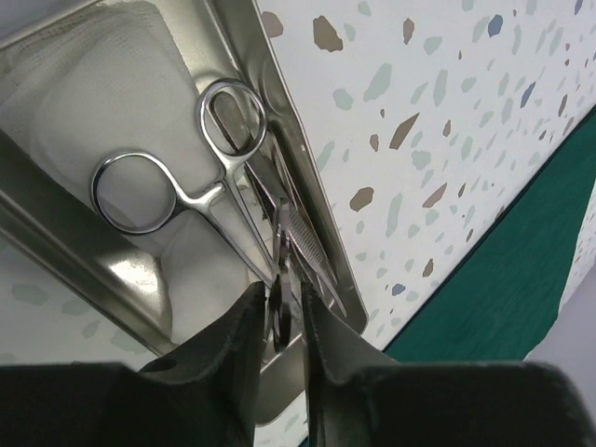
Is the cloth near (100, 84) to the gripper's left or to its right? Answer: Left
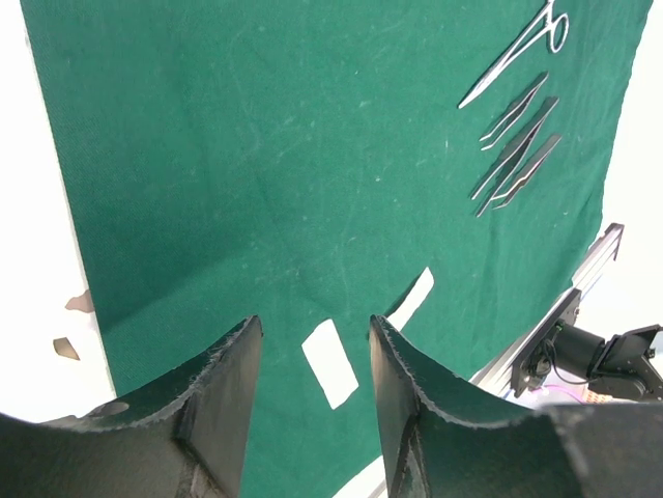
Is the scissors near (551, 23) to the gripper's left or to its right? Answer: Right
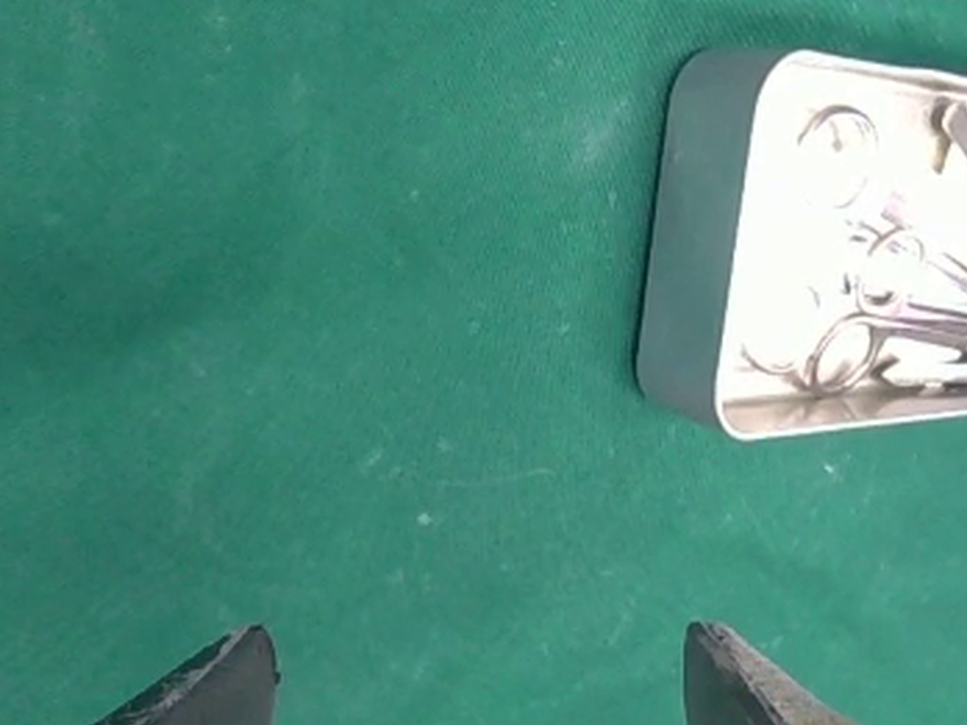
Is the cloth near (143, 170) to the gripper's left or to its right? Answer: Left
